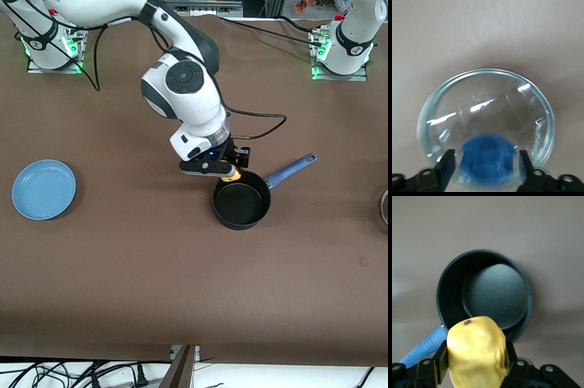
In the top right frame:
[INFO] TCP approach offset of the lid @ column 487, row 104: 40 mm.
